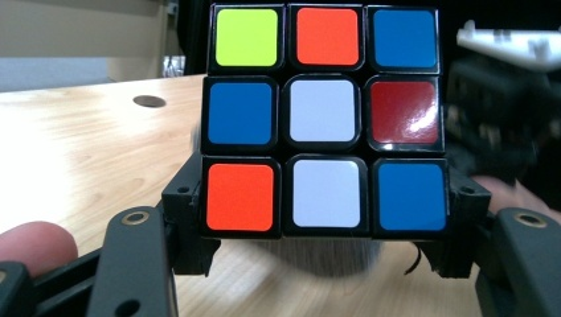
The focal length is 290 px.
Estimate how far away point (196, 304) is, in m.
0.20
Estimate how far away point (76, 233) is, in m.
0.22
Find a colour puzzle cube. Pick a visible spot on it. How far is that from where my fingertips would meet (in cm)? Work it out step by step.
Where the fingertips would meet: at (306, 174), depth ~ 11.2 cm
Colour puzzle cube: at (326, 168), depth ~ 7.3 cm
Ahead = object depth - fingertip depth = 7.3 - 11.2 = -3.9 cm
Right of the fingertips ~ 0.1 cm
Down from the fingertips ~ -0.4 cm
Total distance = sqrt(ahead**2 + right**2 + down**2) = sqrt((-3.9)**2 + 0.1**2 + (-0.4)**2) = 3.9 cm
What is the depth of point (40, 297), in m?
0.06
